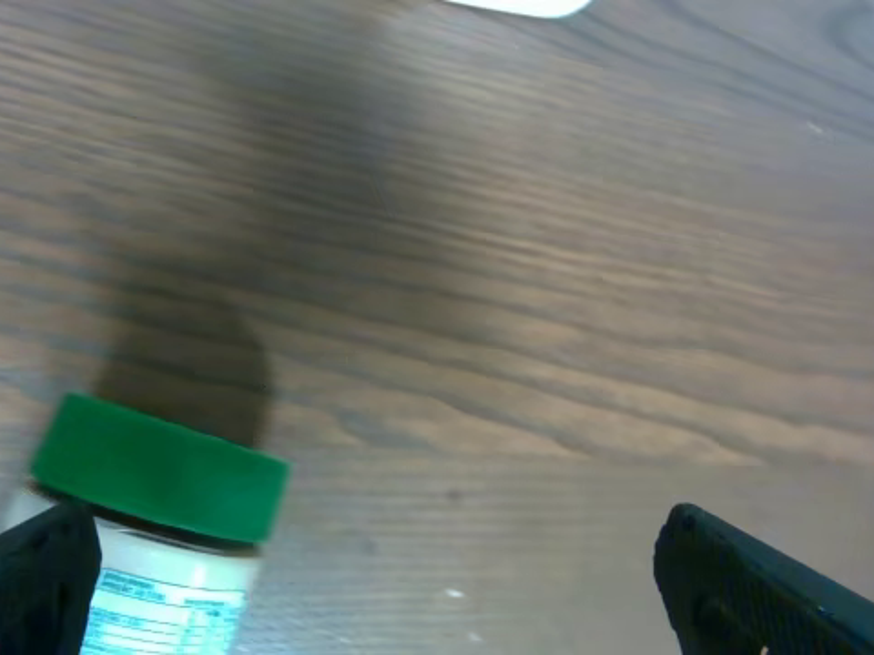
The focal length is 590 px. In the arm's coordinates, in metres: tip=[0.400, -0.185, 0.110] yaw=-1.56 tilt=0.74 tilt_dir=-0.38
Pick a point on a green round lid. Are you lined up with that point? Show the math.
Green round lid: pixel (124, 461)
Going straight down, the gripper lands at: (287, 506)
Gap right in the picture: about -0.040 m
Gap up in the picture: about 0.011 m
Picture right, in the arm's axes = (cos(yaw), sin(yaw)) = (cos(-1.56), sin(-1.56)) = (0.011, -1.000)
Picture up, in the arm's axes = (-sin(yaw), cos(yaw)) = (1.000, 0.011)
Move = gap right * picture right + gap up * picture up = -0.040 * (0.011, -1.000) + 0.011 * (1.000, 0.011) = (0.011, 0.040) m
Goal = tip + move = (0.400, -0.185) + (0.011, 0.040) = (0.411, -0.145) m
Length of the move = sqrt(0.011^2 + 0.040^2) = 0.041 m
Lined up (within 0.02 m)? 0.041 >= 0.02, so no
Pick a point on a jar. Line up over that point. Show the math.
Jar: pixel (181, 490)
Going straight down, the gripper lands at: (287, 506)
Gap right in the picture: about -0.027 m
Gap up in the picture: about 0.004 m
Picture right, in the arm's axes = (cos(yaw), sin(yaw)) = (cos(-1.56), sin(-1.56)) = (0.011, -1.000)
Picture up, in the arm's axes = (-sin(yaw), cos(yaw)) = (1.000, 0.011)
Move = gap right * picture right + gap up * picture up = -0.027 * (0.011, -1.000) + 0.004 * (1.000, 0.011) = (0.004, 0.027) m
Goal = tip + move = (0.400, -0.185) + (0.004, 0.027) = (0.404, -0.158) m
Length of the move = sqrt(0.004^2 + 0.027^2) = 0.027 m
Lined up before moving (within 0.02 m)? 0.027 >= 0.02, so no
